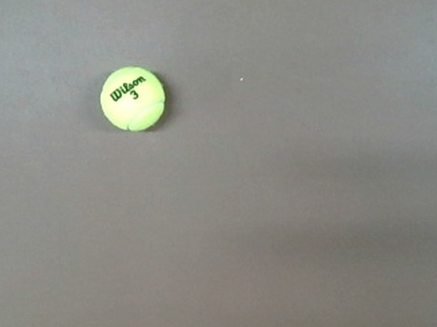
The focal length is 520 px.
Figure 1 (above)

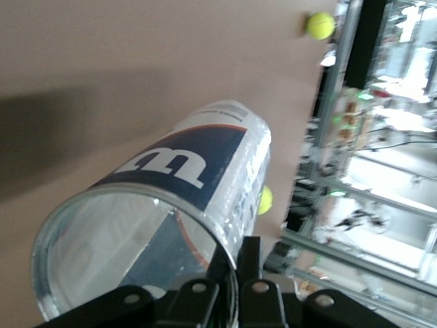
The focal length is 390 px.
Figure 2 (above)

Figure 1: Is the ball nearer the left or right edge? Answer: Left.
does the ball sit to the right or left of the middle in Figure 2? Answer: Right.
